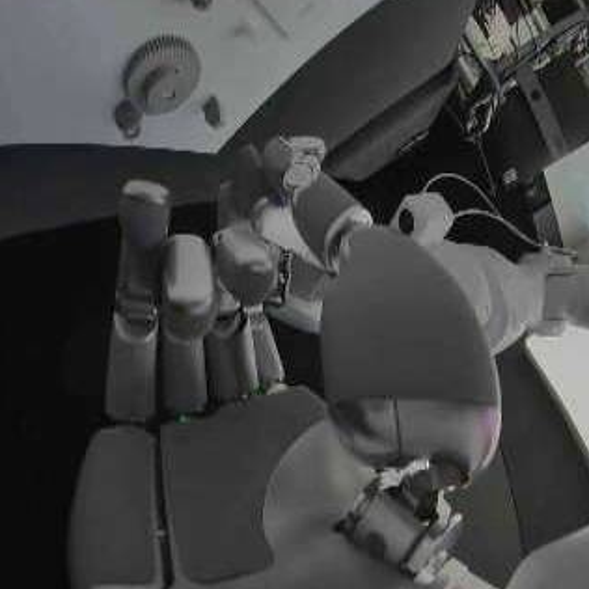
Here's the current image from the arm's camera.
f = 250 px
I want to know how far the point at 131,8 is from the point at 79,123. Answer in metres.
0.089 m
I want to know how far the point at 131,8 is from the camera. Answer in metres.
0.085 m
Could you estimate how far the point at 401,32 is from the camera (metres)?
0.255 m
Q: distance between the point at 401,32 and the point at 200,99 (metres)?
0.291 m
